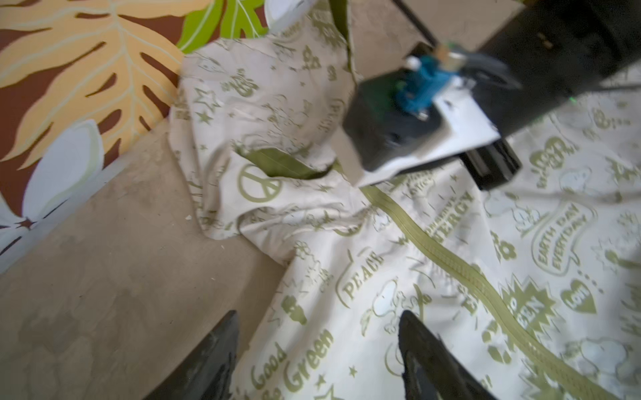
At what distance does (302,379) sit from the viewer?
0.474 ft

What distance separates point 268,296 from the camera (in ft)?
0.641

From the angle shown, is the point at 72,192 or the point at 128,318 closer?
the point at 128,318

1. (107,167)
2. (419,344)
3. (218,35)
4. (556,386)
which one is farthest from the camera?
(218,35)

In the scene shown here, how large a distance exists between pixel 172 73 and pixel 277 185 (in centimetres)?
21.8

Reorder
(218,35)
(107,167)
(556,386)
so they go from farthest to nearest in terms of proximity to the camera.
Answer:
(218,35)
(107,167)
(556,386)

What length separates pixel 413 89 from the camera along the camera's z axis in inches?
3.84

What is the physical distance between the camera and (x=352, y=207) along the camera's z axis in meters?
0.219

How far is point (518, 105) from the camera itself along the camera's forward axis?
13.2 cm

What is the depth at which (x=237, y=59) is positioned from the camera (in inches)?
10.53

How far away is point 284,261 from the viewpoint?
20.3cm

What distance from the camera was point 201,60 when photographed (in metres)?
0.249

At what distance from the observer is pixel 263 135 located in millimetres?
228

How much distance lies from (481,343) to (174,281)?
26.5cm

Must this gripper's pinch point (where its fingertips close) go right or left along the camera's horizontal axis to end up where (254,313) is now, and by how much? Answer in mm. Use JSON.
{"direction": "left", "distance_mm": 54}

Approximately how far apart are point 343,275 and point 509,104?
0.153 meters

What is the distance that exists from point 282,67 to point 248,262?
0.219 m

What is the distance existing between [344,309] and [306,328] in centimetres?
3.1

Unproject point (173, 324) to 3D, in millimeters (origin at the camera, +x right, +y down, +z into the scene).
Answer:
(-120, 98, 185)

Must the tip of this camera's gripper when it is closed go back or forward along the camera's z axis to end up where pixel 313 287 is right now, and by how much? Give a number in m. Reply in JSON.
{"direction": "forward", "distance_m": 0.078}

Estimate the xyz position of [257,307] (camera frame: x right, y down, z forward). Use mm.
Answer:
(-53, 88, 192)

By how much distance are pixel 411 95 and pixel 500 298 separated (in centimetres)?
20.0

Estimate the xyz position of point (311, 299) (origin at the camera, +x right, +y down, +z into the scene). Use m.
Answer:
(-0.005, 0.072, 0.170)

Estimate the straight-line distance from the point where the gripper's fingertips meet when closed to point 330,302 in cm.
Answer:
7.7

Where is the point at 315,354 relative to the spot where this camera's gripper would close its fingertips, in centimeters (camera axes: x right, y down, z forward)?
(-0.2, 4.9, 5.6)

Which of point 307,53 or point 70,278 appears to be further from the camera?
point 307,53

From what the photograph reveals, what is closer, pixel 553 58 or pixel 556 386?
pixel 553 58
